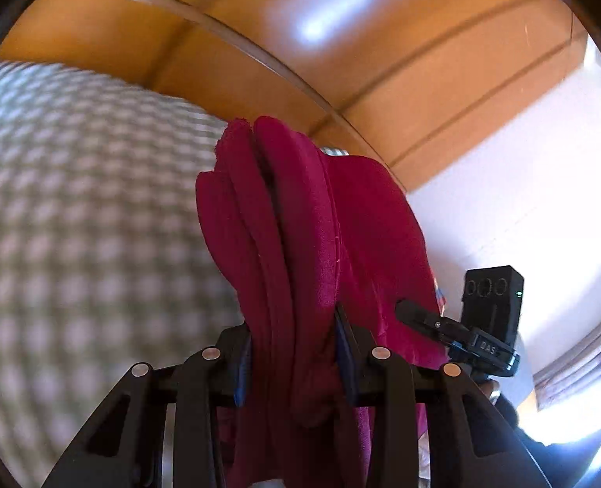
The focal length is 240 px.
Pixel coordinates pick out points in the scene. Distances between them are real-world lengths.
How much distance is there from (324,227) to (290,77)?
0.500 m

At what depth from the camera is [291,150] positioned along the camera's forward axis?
10.7cm

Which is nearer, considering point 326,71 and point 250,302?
point 250,302

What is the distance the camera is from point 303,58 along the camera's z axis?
15.95 inches

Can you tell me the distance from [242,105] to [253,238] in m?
0.487

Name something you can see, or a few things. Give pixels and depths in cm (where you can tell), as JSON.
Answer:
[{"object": "wooden headboard", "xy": [257, 66], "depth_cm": 39.1}, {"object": "checked bedspread", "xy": [81, 222]}, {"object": "bunched magenta garment", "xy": [296, 222], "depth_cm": 9.9}]

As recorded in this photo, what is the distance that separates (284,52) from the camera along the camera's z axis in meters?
0.380

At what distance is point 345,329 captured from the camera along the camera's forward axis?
0.292 ft

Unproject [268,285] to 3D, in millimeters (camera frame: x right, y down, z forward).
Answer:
(-13, 17, 95)

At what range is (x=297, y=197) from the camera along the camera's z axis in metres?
0.101

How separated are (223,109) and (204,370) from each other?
0.529 m

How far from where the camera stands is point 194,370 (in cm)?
6.3

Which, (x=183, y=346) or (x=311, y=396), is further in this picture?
(x=183, y=346)

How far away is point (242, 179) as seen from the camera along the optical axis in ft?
0.346

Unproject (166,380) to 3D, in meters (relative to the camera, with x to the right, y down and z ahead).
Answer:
(-0.045, 0.046, 0.063)

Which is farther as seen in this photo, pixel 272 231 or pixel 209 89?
pixel 209 89

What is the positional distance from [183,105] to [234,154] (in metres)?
0.354

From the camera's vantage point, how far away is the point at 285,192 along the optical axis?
102mm
